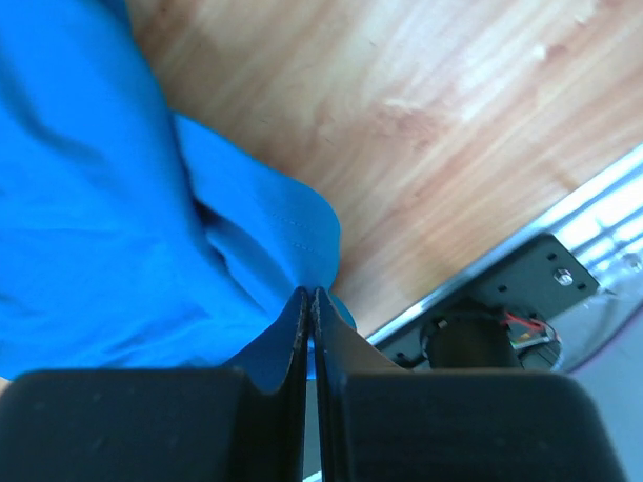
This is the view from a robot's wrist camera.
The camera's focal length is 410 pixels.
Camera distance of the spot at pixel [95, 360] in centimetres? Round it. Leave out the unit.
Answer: 36
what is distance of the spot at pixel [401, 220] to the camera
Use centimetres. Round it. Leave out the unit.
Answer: 28
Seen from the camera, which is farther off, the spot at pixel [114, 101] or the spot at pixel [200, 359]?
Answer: spot at pixel [200, 359]
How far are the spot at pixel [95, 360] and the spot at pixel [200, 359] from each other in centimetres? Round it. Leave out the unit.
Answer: 9
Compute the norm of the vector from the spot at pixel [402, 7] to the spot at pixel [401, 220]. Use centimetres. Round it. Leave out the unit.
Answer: 13
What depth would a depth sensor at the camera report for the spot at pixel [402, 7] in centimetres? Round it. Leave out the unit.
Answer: 21
